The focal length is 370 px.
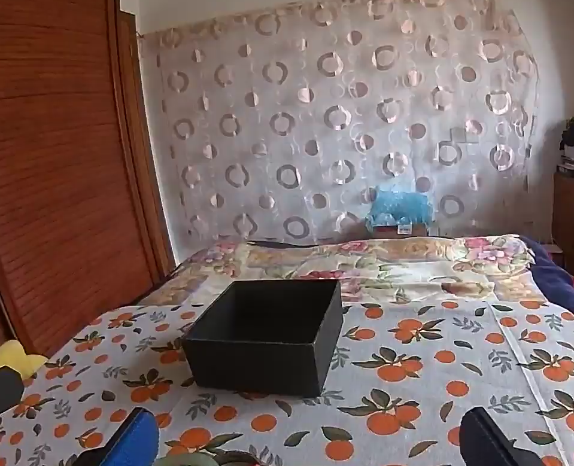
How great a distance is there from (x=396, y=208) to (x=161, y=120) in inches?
62.45

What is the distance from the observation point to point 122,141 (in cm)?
130.5

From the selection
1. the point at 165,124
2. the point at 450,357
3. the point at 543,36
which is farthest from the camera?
the point at 165,124

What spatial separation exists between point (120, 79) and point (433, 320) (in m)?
1.412

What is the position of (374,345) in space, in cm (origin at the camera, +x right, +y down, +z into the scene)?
(9.0, 11.4, 35.8)

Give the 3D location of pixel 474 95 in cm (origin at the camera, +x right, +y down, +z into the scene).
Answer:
(101.8, -82.8, 178.7)

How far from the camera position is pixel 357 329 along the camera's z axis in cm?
39.2

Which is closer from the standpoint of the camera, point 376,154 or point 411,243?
point 411,243

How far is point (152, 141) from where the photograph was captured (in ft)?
7.641

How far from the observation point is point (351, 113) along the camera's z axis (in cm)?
202.3

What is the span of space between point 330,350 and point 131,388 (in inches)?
8.46

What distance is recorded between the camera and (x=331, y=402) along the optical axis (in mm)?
285

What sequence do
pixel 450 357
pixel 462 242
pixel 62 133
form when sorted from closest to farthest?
pixel 450 357 → pixel 62 133 → pixel 462 242

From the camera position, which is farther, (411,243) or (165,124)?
(165,124)

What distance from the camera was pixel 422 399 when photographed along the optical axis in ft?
0.879

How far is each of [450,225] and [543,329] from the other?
1.836 meters

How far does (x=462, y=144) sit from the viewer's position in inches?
74.62

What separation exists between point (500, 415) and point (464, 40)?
2116 mm

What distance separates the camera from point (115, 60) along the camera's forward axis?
4.036 ft

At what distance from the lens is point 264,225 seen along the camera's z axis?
232.7 centimetres

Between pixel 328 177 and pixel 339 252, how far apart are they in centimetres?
82.2

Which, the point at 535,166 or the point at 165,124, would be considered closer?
the point at 535,166

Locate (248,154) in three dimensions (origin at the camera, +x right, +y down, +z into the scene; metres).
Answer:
(-0.234, -0.485, 2.221)
